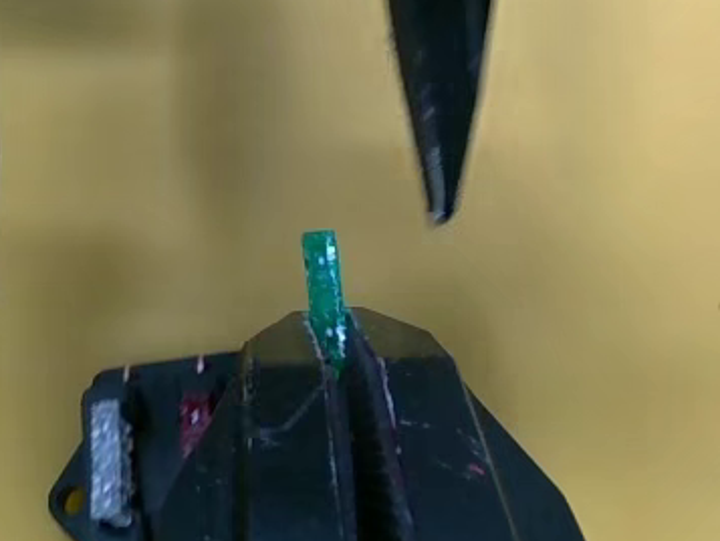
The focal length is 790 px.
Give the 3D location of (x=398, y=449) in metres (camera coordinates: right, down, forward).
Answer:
(0.003, 0.016, 0.069)

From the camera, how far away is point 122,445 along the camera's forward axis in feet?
0.45

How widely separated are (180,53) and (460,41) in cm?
9.5

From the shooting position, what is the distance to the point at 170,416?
5.68 inches

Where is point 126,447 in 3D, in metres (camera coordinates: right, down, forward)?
(-0.043, 0.032, 0.139)

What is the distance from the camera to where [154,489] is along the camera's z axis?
0.14m

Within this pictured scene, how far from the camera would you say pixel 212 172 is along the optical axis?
7.03 inches

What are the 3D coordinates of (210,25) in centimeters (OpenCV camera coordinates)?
(-3.7, -6.1, 19.1)

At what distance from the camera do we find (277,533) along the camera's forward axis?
61 mm

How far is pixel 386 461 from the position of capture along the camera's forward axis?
0.07m

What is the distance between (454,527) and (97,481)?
90mm

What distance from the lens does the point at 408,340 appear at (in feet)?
0.28

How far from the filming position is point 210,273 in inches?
6.66

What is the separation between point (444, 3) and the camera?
11.6 centimetres
